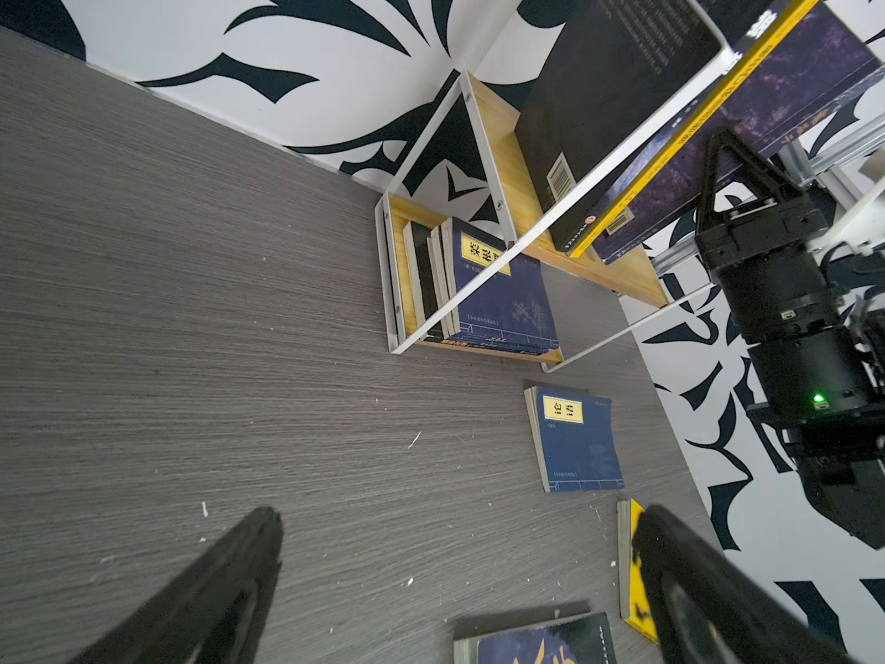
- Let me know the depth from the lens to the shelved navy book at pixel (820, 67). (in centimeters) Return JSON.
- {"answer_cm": 25.3}
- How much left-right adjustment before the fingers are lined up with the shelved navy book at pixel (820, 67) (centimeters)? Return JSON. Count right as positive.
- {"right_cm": 25.3}
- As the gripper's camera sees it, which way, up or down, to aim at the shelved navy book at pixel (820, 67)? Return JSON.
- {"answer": "up"}
